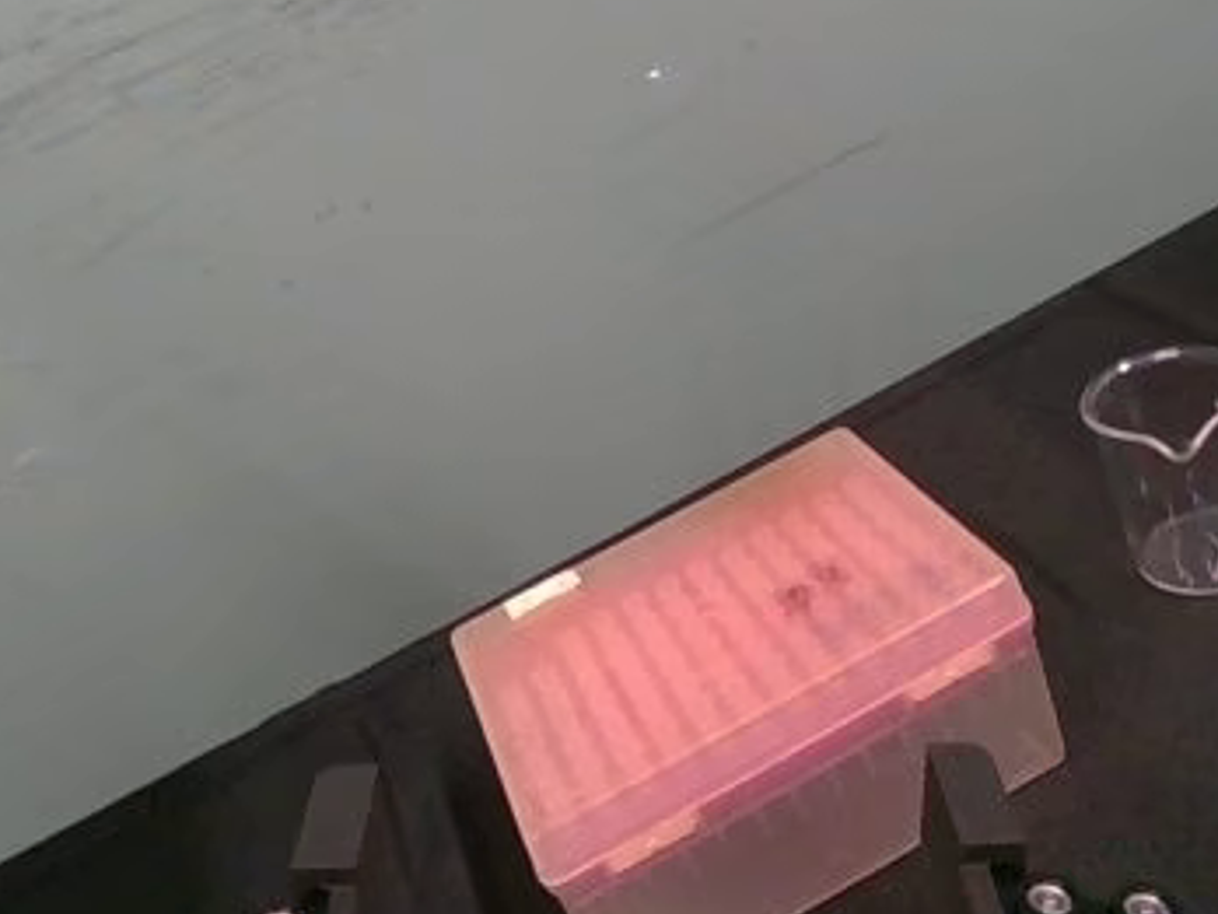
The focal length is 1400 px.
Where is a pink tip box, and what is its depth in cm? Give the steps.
Position in the image: (754, 705)
Endpoints: (521, 833), (1014, 567)
Span in pixels = sqrt((1014 - 521)^2 + (833 - 567)^2) = 560 px
Real span ≈ 11.4 cm
Depth = focal length * real span / span in pixels = 1400 * 11.4 / 560 = 28.5 cm
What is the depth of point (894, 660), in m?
0.281
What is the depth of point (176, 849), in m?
0.422
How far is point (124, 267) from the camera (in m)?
0.613
